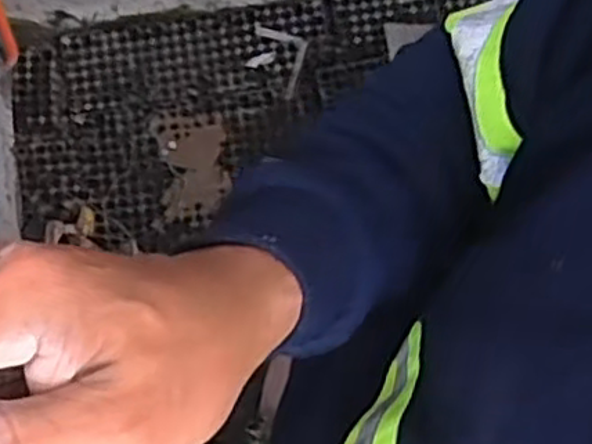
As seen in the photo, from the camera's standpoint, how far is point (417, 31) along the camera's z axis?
1.736m

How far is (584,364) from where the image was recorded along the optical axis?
24.6cm

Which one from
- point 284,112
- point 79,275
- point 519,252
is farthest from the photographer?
point 284,112

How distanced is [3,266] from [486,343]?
15.3 centimetres

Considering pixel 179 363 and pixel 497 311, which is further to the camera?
pixel 497 311

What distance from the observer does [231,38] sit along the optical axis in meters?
1.694

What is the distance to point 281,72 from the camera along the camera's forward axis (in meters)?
1.680

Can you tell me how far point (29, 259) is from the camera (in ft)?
0.723

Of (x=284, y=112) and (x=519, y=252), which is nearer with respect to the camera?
(x=519, y=252)

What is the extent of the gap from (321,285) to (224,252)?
0.165 feet

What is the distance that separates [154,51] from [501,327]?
1470mm

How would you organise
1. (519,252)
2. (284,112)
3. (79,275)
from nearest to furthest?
(79,275) < (519,252) < (284,112)

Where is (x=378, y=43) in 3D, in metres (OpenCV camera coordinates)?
(0.148, -0.336, 1.705)

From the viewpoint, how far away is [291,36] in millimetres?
1704

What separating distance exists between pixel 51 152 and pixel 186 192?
0.266 metres

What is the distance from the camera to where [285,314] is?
0.279m

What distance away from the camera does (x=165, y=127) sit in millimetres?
1618

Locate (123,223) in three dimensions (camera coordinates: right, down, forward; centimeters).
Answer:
(-31.5, 0.2, 154.0)

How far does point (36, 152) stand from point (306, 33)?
57.0cm

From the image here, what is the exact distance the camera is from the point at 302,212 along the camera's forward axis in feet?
1.019

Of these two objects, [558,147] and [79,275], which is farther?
[558,147]

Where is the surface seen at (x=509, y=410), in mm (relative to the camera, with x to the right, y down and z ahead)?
(63, 57, 269)

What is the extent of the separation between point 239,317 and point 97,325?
0.051 metres
